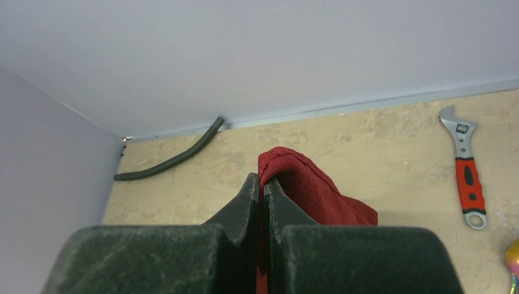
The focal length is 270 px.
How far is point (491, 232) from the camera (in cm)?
45.2
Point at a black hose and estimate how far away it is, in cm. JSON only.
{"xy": [132, 176], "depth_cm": 78.0}
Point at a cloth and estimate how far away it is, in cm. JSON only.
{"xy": [308, 187], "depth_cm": 16.0}
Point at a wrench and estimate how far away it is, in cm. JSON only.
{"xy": [460, 127], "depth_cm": 52.9}
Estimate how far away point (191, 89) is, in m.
0.66
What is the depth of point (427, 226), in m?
0.49
